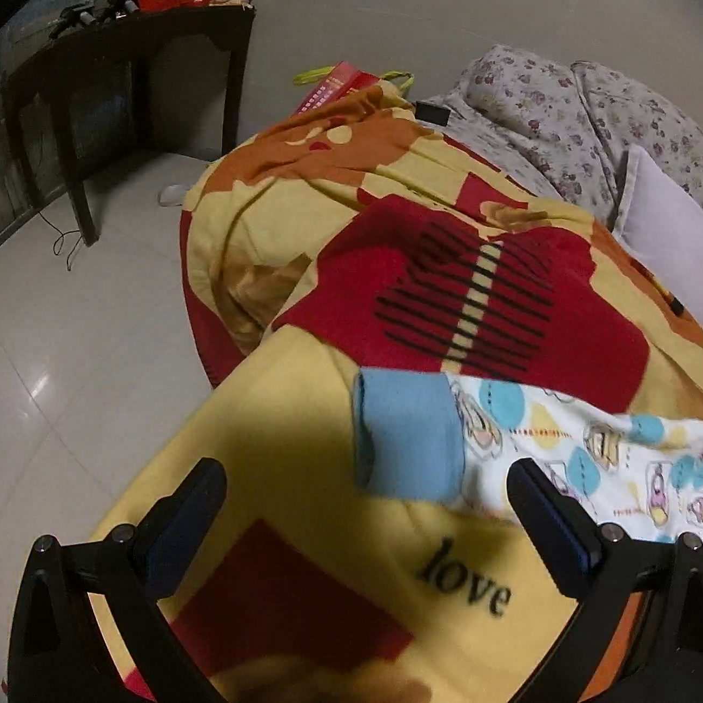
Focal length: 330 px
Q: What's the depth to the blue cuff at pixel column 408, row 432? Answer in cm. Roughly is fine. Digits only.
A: 14
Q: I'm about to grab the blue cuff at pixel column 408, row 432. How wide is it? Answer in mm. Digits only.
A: 49
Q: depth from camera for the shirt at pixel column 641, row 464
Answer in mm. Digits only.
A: 159
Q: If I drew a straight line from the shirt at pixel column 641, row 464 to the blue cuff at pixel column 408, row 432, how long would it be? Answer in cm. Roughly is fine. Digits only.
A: 17
